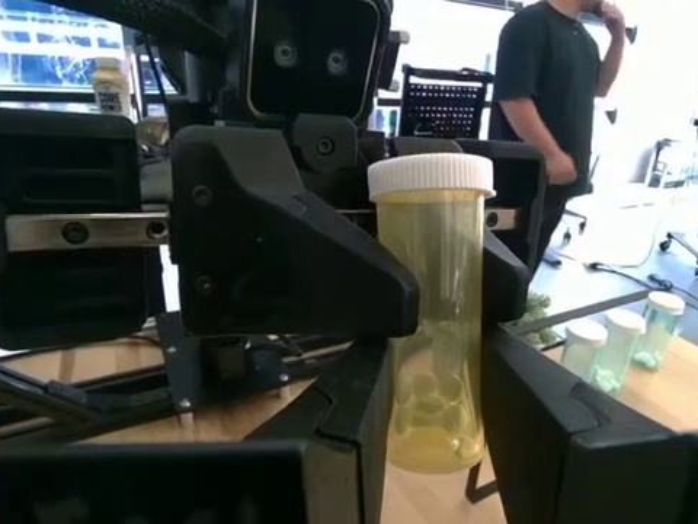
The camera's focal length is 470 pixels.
<question>Order the spot at pixel (38, 204) and the spot at pixel (659, 41) by distance to the camera: which is closest?</question>
<answer>spot at pixel (38, 204)</answer>
<question>Order the spot at pixel (57, 383) and the spot at pixel (15, 25) by distance to the camera: which is closest?</question>
<answer>spot at pixel (57, 383)</answer>
<question>Order the spot at pixel (624, 120) and the spot at pixel (368, 299) by distance to the camera: which is closest?</question>
<answer>spot at pixel (368, 299)</answer>
<question>So how far is the spot at pixel (38, 204) from the spot at pixel (368, 299)? In meters, please. No need to be exact. Just the number.</question>
<answer>0.1</answer>
<question>the depth at the spot at pixel (627, 246)? In meters, please. No need to be exact. Just the number.</question>
<answer>3.4</answer>
<question>Taking depth into account, what's the distance between the spot at pixel (624, 120) and the spot at pixel (57, 383)? In meters, please. No need to be exact. Just the number.</question>
<answer>5.0</answer>
